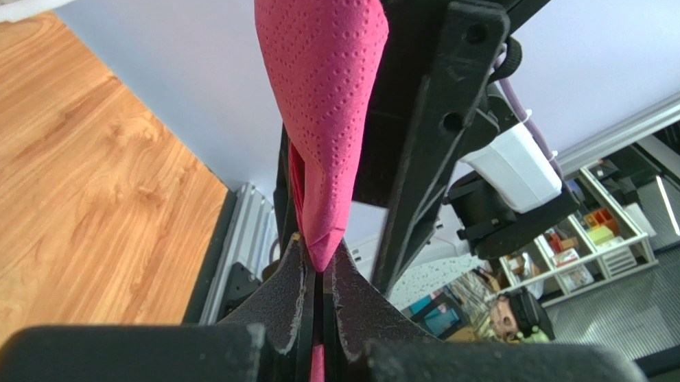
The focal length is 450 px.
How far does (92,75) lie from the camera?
2.033 feet

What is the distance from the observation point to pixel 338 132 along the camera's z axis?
0.384 feet

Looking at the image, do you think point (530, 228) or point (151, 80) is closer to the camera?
point (530, 228)

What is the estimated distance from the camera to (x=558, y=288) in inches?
167.90

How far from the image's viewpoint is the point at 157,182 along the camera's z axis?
2.079ft

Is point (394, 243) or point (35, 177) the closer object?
point (394, 243)

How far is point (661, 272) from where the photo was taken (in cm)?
410.0

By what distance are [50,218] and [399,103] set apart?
432mm

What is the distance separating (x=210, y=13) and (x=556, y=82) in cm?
56.7

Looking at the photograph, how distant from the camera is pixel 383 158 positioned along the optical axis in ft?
0.671

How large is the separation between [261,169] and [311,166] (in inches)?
28.53

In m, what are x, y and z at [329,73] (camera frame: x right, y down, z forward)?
(-0.003, -0.029, 0.109)

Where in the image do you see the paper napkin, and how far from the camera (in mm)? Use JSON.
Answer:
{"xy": [322, 70], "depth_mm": 109}

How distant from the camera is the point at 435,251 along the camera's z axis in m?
0.529

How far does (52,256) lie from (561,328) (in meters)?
4.604

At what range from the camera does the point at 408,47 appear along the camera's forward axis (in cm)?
17.6

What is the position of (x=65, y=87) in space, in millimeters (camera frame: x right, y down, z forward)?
(-360, -136, 564)

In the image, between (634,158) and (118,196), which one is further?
(634,158)
